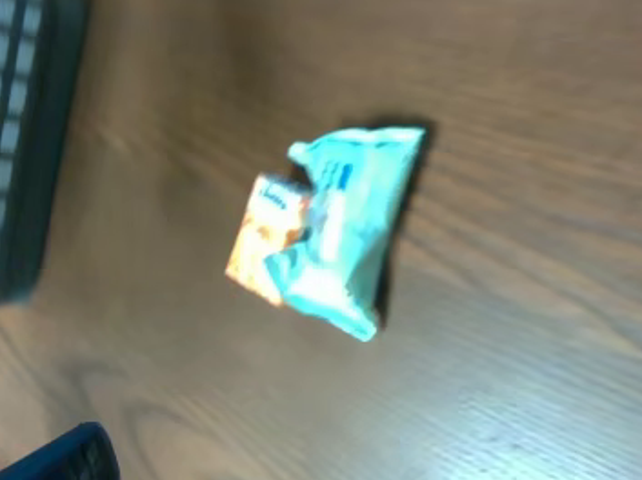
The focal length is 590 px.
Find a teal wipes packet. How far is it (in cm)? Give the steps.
Position in the image: (357, 162)
Opposite edges: (315, 316), (359, 130)
Size in the image = √((359 - 315)² + (316 - 130)²) = 191 px
Physical size ≈ 11.3 cm
Distance = focal length × physical size / size in the image = 590 × 11.3 / 191 = 34.9 cm
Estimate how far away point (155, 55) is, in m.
0.50
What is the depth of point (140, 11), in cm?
51.4
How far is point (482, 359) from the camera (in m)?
0.33
